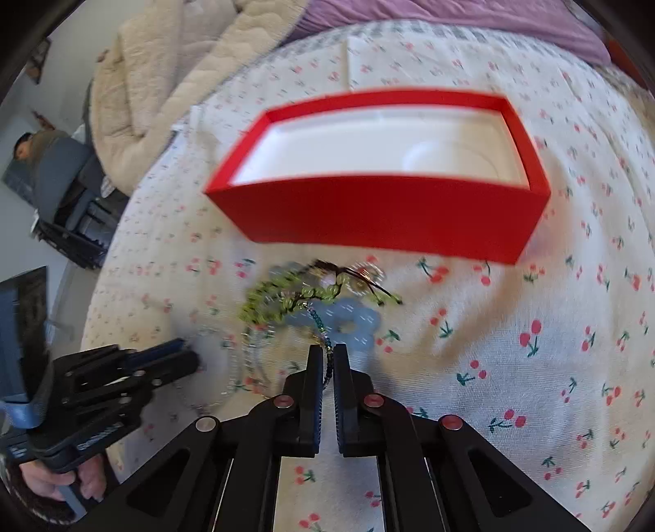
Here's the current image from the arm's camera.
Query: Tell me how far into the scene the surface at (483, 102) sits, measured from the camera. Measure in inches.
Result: about 4.0 in
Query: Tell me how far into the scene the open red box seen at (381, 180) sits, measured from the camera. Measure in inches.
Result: about 3.6 in
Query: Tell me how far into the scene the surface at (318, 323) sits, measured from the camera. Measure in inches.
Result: about 5.4 in
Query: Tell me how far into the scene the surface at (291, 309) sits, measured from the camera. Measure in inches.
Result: about 5.7 in
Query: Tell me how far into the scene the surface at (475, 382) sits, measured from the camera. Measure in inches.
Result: about 3.8 in
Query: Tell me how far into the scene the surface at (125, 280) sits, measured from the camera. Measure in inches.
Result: about 10.1 in
